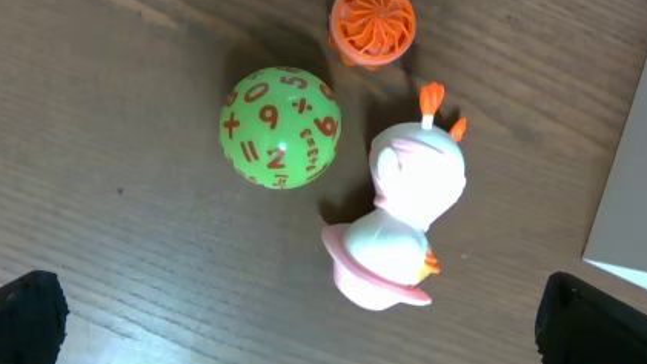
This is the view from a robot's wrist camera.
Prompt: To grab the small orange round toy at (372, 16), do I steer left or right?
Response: Right

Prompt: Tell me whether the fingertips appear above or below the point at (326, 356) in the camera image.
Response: Above

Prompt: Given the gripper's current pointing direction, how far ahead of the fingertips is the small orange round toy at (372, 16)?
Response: 22.4 centimeters

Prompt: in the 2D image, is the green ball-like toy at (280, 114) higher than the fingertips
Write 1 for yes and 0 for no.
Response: 1

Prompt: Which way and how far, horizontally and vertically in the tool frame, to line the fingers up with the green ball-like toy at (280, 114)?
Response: 0.5 centimeters left and 3.0 centimeters down

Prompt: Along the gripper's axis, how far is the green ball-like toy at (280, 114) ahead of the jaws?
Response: 14.8 centimeters

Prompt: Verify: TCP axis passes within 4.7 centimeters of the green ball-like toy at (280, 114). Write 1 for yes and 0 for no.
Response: 1

